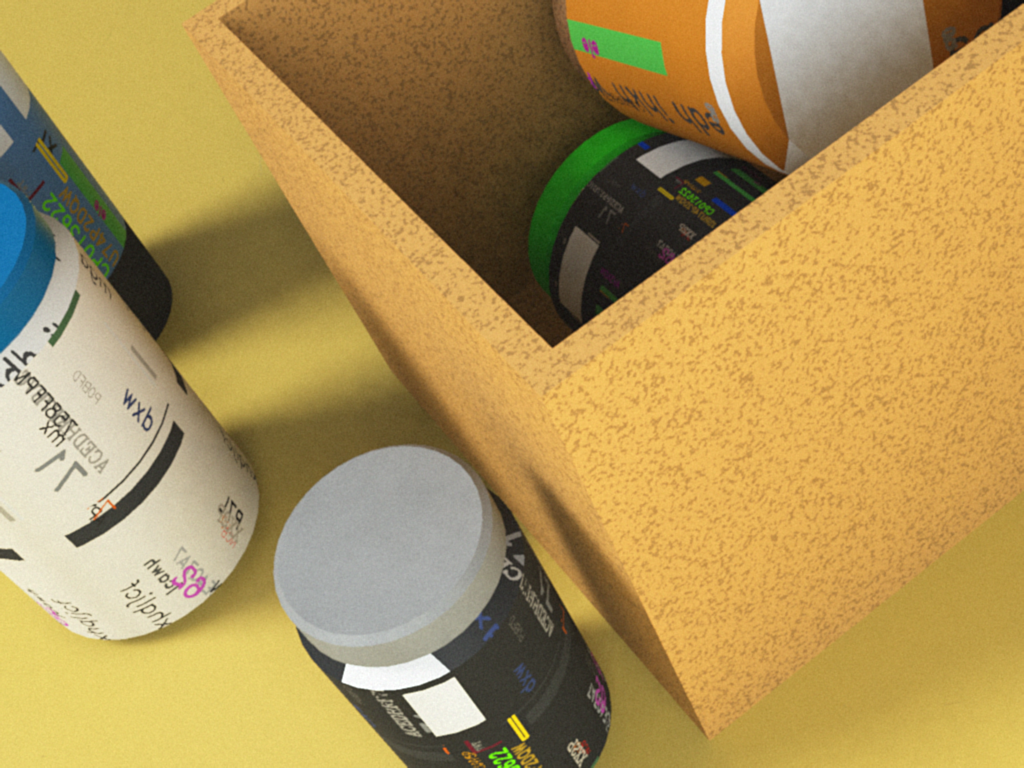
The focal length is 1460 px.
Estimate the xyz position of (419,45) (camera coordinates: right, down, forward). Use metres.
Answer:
(-0.030, -0.109, 0.470)

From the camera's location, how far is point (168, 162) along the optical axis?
0.69 m

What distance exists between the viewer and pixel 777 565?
0.39m

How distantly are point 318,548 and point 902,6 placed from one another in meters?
0.21

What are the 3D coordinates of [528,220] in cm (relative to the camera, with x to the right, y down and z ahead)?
(0.6, -6.0, 53.9)

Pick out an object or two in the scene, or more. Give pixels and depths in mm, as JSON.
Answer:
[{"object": "jar", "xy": [439, 617], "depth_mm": 347}]

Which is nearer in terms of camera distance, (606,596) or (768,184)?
(606,596)

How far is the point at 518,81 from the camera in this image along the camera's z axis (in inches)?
19.68

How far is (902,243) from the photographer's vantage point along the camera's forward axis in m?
0.34

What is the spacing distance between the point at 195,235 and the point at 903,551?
0.36 meters

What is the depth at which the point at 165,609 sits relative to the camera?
50.2 centimetres

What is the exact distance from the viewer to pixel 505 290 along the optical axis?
55.3cm

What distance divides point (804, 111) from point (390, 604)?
0.17m

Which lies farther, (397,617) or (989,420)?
(989,420)

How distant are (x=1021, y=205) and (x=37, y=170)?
1.166 feet

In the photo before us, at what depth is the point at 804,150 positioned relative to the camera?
1.252ft

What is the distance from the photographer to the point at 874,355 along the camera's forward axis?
35.8cm

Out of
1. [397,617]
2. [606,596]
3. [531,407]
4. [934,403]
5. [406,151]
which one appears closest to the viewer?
[531,407]
